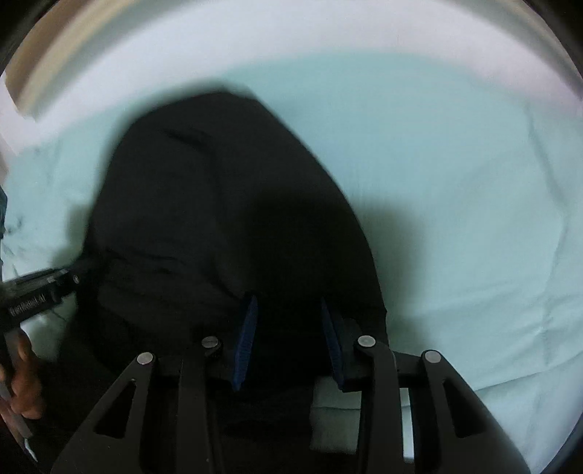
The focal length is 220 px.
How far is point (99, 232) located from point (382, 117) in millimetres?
247

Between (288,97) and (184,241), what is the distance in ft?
0.493

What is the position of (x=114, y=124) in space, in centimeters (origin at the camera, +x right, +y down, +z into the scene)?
(-25.6, -17.6, 22.1)

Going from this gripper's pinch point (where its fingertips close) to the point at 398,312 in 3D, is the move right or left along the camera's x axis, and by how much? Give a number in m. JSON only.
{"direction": "right", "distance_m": 0.062}

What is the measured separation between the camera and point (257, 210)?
12.7 centimetres

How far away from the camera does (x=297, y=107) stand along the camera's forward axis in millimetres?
165

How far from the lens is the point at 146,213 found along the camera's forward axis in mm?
135

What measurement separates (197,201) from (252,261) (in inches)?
2.14

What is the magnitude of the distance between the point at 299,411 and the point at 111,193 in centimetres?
20.6

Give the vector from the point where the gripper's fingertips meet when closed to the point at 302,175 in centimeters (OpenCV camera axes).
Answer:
(0.7, -7.7, 0.0)

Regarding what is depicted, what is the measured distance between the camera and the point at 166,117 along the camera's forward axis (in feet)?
0.479

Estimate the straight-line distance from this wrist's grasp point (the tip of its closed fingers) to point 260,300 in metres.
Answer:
0.020

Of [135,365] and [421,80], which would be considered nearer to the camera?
[135,365]

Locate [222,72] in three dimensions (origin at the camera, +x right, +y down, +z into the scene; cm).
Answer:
(-7.9, -20.4, 20.2)

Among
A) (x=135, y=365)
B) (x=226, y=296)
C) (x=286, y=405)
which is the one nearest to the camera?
(x=135, y=365)

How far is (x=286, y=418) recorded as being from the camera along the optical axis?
9.6 centimetres

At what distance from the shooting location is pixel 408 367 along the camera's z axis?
0.067 meters

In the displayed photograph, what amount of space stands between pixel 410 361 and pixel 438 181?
11.7 cm

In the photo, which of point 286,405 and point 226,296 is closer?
point 286,405

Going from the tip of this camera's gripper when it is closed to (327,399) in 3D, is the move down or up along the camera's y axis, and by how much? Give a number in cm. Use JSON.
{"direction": "down", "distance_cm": 4.9}

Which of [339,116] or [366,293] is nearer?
[366,293]

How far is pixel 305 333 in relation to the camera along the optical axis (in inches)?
4.46

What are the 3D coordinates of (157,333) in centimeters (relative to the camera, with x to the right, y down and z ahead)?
(-8.7, 5.9, 12.2)

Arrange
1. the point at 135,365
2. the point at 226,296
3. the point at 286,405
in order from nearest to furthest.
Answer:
1. the point at 135,365
2. the point at 286,405
3. the point at 226,296

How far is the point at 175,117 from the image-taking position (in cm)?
14.4

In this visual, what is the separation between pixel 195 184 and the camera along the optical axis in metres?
0.135

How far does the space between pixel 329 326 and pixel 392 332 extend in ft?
0.160
